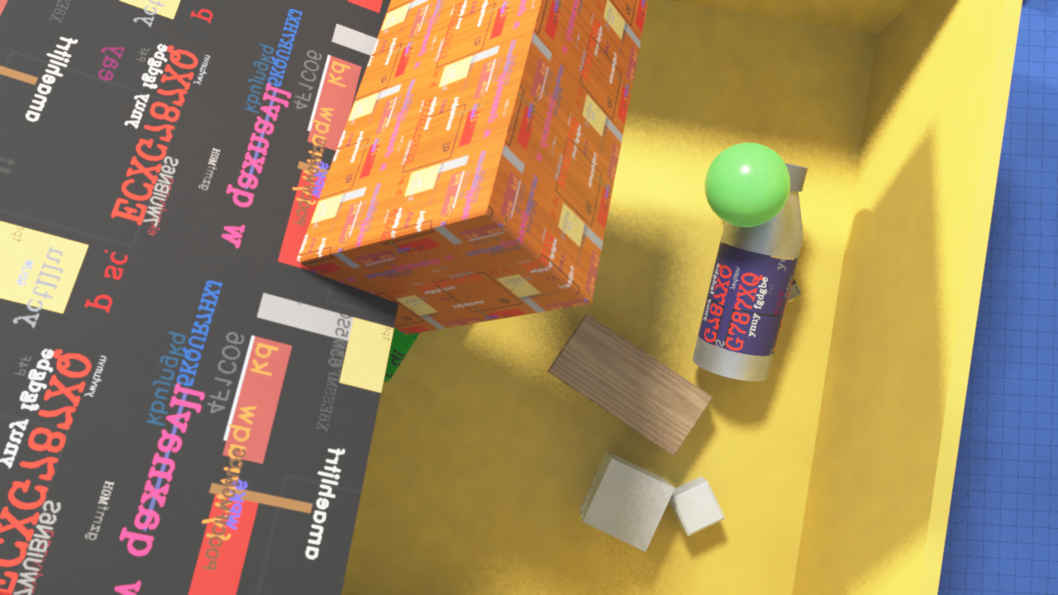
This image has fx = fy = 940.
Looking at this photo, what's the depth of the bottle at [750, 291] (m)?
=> 0.510 metres.
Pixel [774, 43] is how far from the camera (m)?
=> 0.574 metres.
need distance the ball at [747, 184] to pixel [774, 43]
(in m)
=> 0.151 metres.
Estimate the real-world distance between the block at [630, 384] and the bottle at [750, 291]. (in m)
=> 0.085 metres.
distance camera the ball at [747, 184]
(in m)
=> 0.468 metres.
